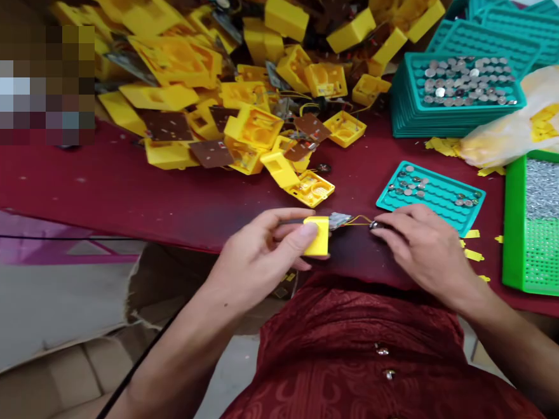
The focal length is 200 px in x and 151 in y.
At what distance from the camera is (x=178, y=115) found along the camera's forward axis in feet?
0.84

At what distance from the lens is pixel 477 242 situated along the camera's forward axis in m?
0.20

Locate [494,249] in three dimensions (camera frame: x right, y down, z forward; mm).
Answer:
(273, 70, 192)

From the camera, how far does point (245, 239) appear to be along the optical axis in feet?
0.59

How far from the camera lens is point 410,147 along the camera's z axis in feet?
0.82

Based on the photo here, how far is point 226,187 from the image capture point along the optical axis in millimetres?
295

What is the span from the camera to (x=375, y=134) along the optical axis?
10.35 inches

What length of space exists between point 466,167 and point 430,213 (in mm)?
161

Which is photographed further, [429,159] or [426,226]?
[429,159]

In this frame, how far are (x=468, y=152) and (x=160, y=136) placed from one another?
1.202 ft

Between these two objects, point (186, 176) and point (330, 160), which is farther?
point (186, 176)

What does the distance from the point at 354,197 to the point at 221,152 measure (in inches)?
6.49

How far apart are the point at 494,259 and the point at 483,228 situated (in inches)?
2.13

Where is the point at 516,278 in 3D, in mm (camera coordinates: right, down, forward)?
(262, 106, 156)

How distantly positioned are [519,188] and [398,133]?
0.602 feet

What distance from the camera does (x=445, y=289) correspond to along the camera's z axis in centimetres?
13.5

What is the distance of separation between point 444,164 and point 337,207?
178mm

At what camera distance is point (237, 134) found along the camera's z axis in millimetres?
224

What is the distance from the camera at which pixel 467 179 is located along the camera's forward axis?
221 mm

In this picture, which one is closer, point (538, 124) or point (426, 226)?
point (426, 226)

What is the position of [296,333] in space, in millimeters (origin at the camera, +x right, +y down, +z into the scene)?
(22, 214, 271)
